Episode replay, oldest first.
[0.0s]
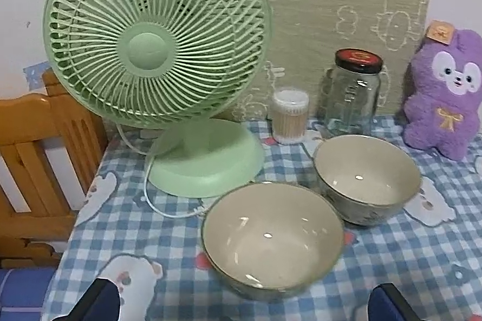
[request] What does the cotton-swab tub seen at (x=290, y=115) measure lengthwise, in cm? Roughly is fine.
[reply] 9
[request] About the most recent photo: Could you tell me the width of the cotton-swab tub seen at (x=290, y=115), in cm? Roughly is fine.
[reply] 6
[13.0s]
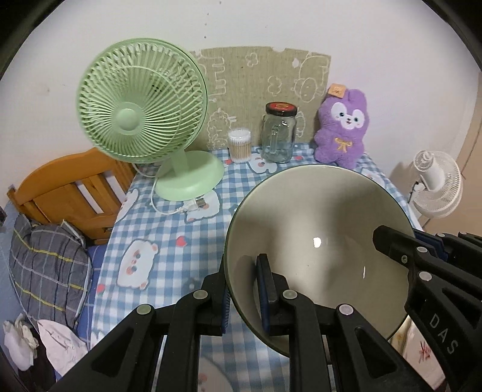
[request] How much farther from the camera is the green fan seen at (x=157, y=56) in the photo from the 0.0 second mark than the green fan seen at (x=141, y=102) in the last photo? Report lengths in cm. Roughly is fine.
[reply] 8
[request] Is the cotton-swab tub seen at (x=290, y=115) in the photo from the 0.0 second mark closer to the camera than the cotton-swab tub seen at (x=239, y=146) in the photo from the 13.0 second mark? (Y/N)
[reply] N
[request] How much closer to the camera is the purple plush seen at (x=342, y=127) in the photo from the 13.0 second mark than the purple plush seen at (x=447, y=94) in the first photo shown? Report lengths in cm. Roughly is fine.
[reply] 6
